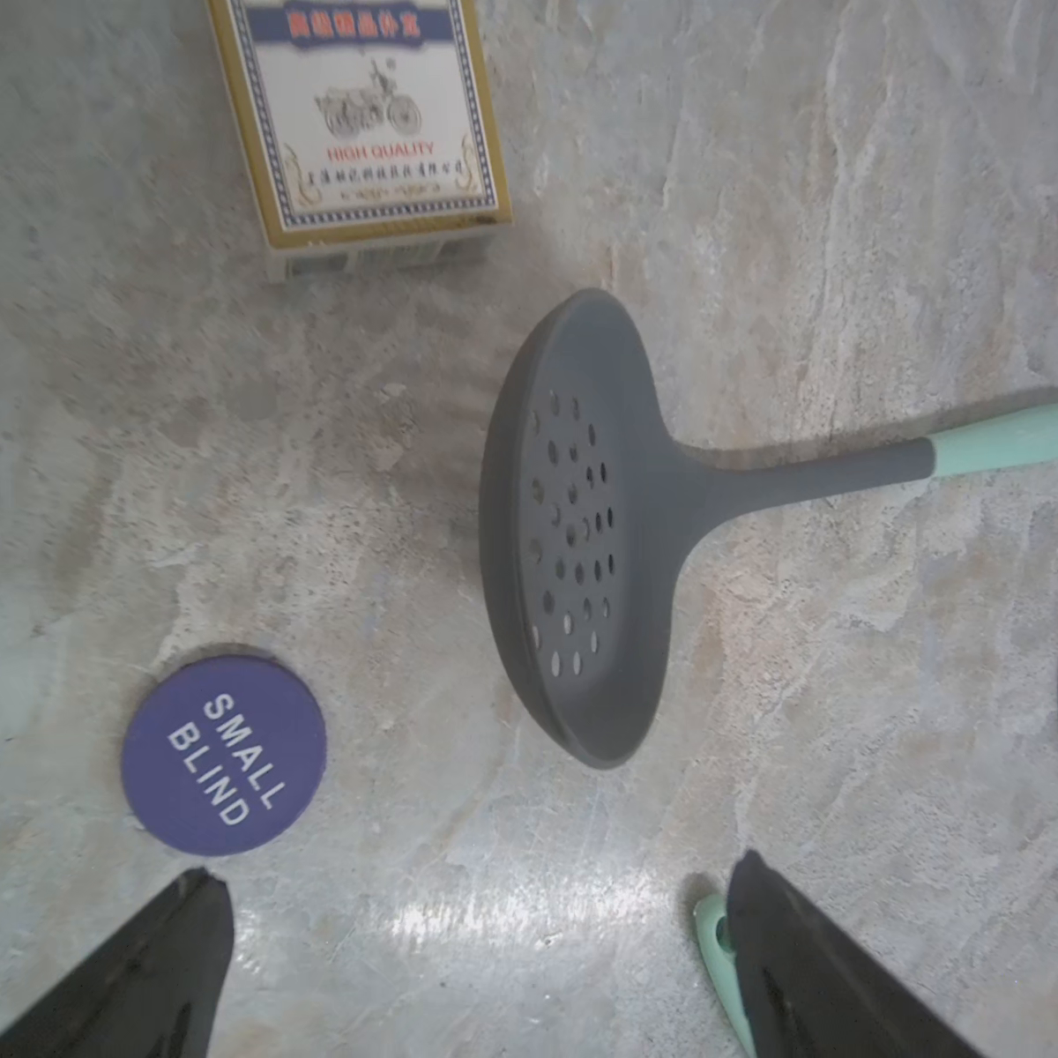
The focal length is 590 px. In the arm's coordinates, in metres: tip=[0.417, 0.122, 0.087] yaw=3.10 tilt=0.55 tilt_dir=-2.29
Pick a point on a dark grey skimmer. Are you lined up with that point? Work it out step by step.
Dark grey skimmer: at (577, 531)
Where the gripper would land: (388, 736)
Error right in the image ≈ 0.037 m
Error up in the image ≈ 0.054 m
Image right, in the arm's axes = (cos(yaw), sin(yaw)) = (cos(3.10), sin(3.10)) = (-0.999, 0.042)
Image up, in the arm's axes = (-sin(yaw), cos(yaw)) = (-0.042, -0.999)
Move = error right · image right + error up · image up = 0.037 · (-0.999, 0.042) + 0.054 · (-0.042, -0.999) = (-0.039, -0.052) m
New position = tip + move = (0.417, 0.122) + (-0.039, -0.052) = (0.378, 0.070) m
Length of the move = √((-0.039)² + (-0.052)²) = 0.065 m
Lined up (within 0.02 m)? 0.065 ≥ 0.02, so no
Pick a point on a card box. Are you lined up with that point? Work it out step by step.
Card box: at (358, 120)
Where the gripper would land: (388, 736)
Error right in the image ≈ -0.011 m
Error up in the image ≈ 0.140 m
Image right, in the arm's axes = (cos(yaw), sin(yaw)) = (cos(3.10), sin(3.10)) = (-0.999, 0.042)
Image up, in the arm's axes = (-sin(yaw), cos(yaw)) = (-0.042, -0.999)
Move = error right · image right + error up · image up = -0.011 · (-0.999, 0.042) + 0.140 · (-0.042, -0.999) = (0.005, -0.140) m
New position = tip + move = (0.417, 0.122) + (0.005, -0.140) = (0.422, -0.018) m
Length of the move = √(0.005² + (-0.140)²) = 0.140 m
Lined up (within 0.02 m)? 0.140 ≥ 0.02, so no
